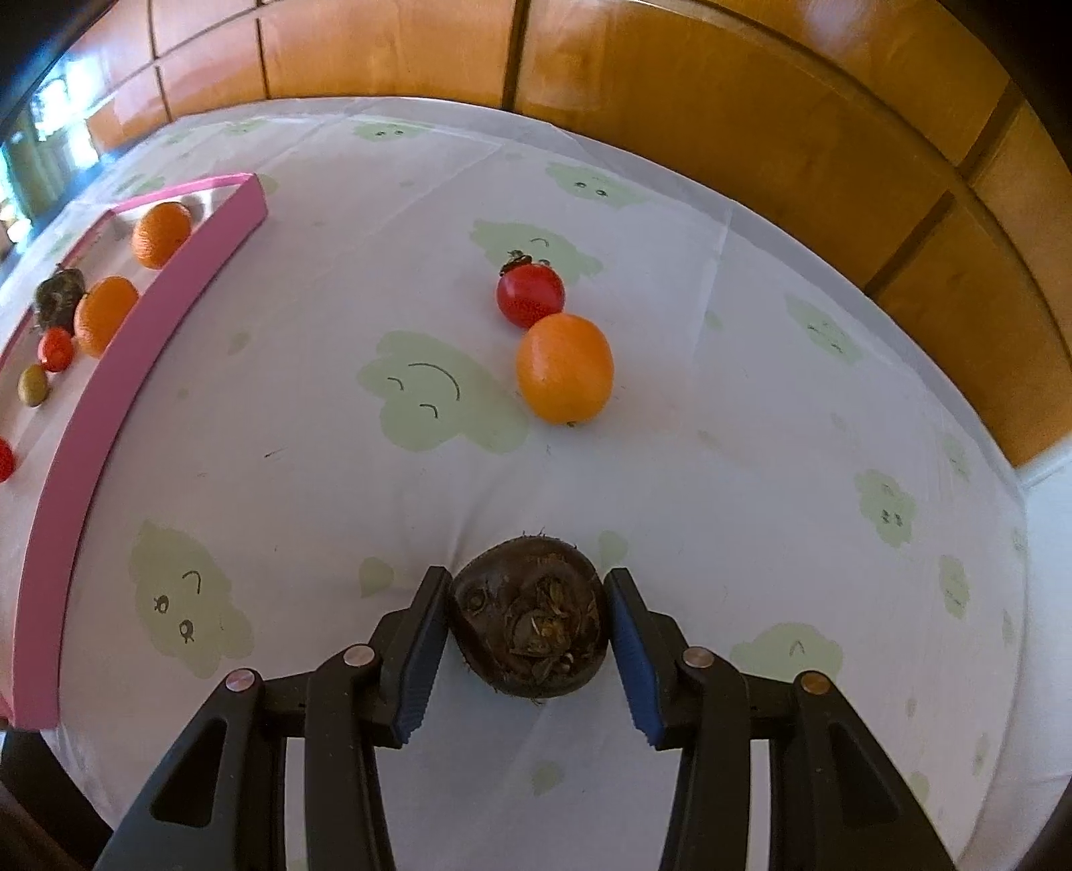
In a depth map where nearer surfaces are rendered brighter, which of the dark fruit located at 526,609 or the tomato located at 530,291 would appear darker?

The tomato

If this photo were converted to a disparity image with closer points shown lighter, which would be darker, the dark fruit located at 526,609 or the tomato located at 530,291?

The tomato

